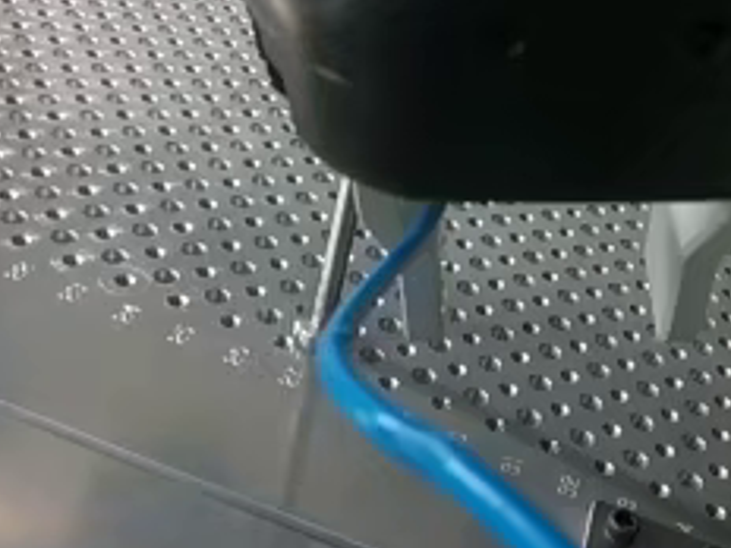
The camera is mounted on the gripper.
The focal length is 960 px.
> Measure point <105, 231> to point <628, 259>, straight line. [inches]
Estimated: 8.8 in.
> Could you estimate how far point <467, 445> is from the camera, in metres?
Looks like 0.316 m.
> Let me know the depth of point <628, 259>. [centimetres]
That's 43.0 cm.
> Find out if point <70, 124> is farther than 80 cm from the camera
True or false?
False
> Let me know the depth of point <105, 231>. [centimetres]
Its depth is about 37.3 cm.
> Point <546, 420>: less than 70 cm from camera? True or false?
True
